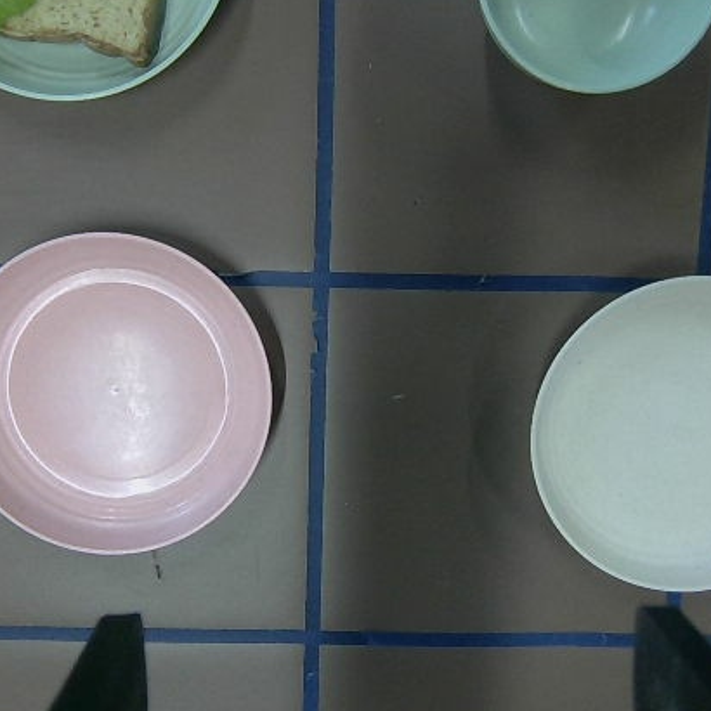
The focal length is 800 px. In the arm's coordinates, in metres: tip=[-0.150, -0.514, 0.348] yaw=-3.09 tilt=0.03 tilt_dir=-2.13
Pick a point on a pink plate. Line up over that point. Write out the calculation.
Pink plate: at (106, 378)
Going straight down, the gripper lands at: (336, 379)
Gap right in the picture ≈ -0.147 m
Gap up in the picture ≈ 0.004 m
Picture right, in the arm's axes = (cos(yaw), sin(yaw)) = (cos(-3.09), sin(-3.09)) = (-0.999, -0.052)
Picture up, in the arm's axes = (-sin(yaw), cos(yaw)) = (0.052, -0.999)
Move = gap right × picture right + gap up × picture up = -0.147 × (-0.999, -0.052) + 0.004 × (0.052, -0.999) = (0.147, 0.004) m
Target = tip + move = (-0.150, -0.514) + (0.147, 0.004) = (-0.003, -0.510) m
Distance to move = √(0.147² + 0.004²) = 0.147 m
Lined up to begin with (within 0.02 m)? 0.147 ≥ 0.02, so no
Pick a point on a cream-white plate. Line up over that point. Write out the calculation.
Cream-white plate: at (692, 432)
Going straight down, the gripper lands at: (336, 379)
Gap right in the picture ≈ 0.227 m
Gap up in the picture ≈ -0.038 m
Picture right, in the arm's axes = (cos(yaw), sin(yaw)) = (cos(-3.09), sin(-3.09)) = (-0.999, -0.052)
Picture up, in the arm's axes = (-sin(yaw), cos(yaw)) = (0.052, -0.999)
Move = gap right × picture right + gap up × picture up = 0.227 × (-0.999, -0.052) + (-0.038) × (0.052, -0.999) = (-0.229, 0.026) m
Target = tip + move = (-0.150, -0.514) + (-0.229, 0.026) = (-0.379, -0.488) m
Distance to move = √((-0.229)² + 0.026²) = 0.230 m
Lined up to begin with (within 0.02 m)? 0.230 ≥ 0.02, so no
